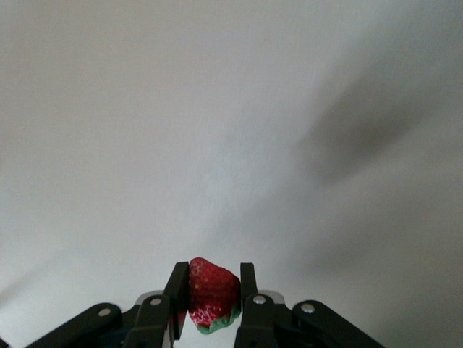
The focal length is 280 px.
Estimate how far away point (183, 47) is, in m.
0.23
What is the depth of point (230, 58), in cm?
21.4
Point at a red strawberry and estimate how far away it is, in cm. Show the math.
Position in the image: (212, 292)
Opposite edges: (214, 264), (214, 330)
Size in the image = 330 − 264 = 66 px
True size ≈ 3.3 cm
Distance from the camera = focal length × true size ÷ size in the image = 280 × 3.3 ÷ 66 = 14.0 cm
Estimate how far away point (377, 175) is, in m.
0.21
